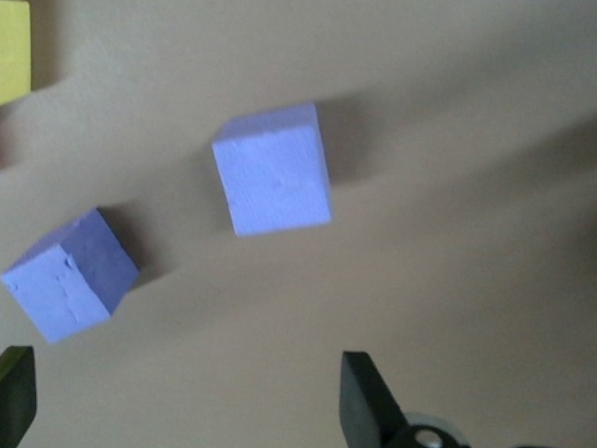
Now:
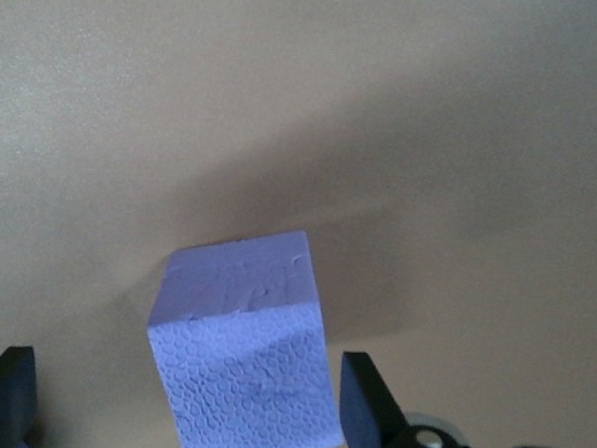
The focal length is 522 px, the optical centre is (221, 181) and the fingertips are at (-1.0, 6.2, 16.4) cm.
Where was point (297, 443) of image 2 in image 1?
[303, 219]
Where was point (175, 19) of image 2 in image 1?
out of view
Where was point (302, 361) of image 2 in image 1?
[304, 164]
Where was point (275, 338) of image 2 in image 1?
[288, 150]
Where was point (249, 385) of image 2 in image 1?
[273, 181]
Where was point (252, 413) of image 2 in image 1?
[276, 200]
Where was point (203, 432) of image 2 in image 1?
[246, 212]
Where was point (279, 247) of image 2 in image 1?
[296, 110]
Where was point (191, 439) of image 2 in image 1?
[238, 217]
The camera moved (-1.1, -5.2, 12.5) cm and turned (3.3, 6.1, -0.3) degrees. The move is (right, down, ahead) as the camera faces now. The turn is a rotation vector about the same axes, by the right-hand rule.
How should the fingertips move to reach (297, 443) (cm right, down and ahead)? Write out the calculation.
Same point in image 1: (303, 219)
Lens distortion: small
Corrected for the turn = (303, 219) rotated by (-3.3, -6.1, 0.3) degrees = (247, 249)
Parallax in y = 249 - 443 = -194 px
Pixels from centre = 249 - 181 = 68 px
Depth = (focal length * move down - pixels from centre * move ahead) / parallax = (522 * (-5.2) - 68 * 12.5) / (-194) = (-2714.4 - 850) / (-194) = -3564.4 / (-194) = 18.4 cm
Right of the camera = (x - centre x) * depth / focal length = (297 - 221) * 18.4 / 522 = 2.7 cm
Down from the camera = (y - centre y) * depth / focal length = (443 - 181) * 18.4 / 522 = 9.2 cm
Offset = (right, down, depth) - fingertips = (2.7, 9.2, 18.4) - (-1.0, 6.2, 16.4) = (3.7, 3.0, 2.0) cm
Is that point where the fingertips would close? no
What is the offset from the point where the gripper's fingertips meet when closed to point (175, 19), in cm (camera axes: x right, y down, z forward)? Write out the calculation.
Same point in image 1: out of view, so can't triangulate
Depth: about 20.2 cm
Right of the camera = (x - centre x) * depth / focal length = (175 - 221) * 20.2 / 522 = -1.8 cm
Down from the camera = (y - centre y) * depth / focal length = (19 - 181) * 20.2 / 522 = -6.3 cm
Offset = (right, down, depth) - fingertips = (-1.8, -6.3, 20.2) - (-1.0, 6.2, 16.4) = (-0.8, -12.5, 3.8) cm
Is that point where the fingertips would close? no
